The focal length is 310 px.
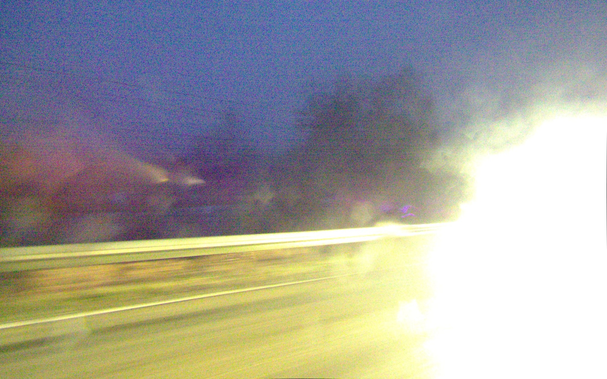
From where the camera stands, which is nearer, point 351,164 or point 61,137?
point 61,137

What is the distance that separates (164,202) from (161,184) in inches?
70.3

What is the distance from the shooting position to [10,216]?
16.5 meters

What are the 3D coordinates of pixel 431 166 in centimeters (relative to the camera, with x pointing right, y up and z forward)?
(1334, 253, 3299)

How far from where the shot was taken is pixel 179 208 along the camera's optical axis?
76.5ft

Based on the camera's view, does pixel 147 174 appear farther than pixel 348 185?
No

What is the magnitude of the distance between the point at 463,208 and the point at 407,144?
22558mm

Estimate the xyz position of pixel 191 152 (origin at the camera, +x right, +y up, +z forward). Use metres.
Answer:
(-9.81, 3.29, 26.75)

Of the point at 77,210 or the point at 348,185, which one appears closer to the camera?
the point at 77,210

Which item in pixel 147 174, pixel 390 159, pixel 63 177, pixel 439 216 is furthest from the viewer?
pixel 390 159

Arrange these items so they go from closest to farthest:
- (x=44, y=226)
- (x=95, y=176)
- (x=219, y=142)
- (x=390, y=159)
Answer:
(x=44, y=226)
(x=219, y=142)
(x=95, y=176)
(x=390, y=159)

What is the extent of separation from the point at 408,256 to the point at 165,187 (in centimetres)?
2280

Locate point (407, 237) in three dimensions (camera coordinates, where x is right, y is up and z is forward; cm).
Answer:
(285, -125, 874)

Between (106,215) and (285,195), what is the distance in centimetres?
1692

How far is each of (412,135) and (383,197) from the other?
7961mm

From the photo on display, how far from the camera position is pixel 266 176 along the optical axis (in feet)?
80.8

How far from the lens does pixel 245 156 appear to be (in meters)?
24.5

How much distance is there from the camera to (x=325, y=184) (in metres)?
29.6

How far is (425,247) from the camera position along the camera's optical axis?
8.06 meters

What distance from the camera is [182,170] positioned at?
2590 centimetres

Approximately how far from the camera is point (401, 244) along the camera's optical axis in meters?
8.10

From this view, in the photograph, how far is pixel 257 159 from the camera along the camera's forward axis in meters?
24.6

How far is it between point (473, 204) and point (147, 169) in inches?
815
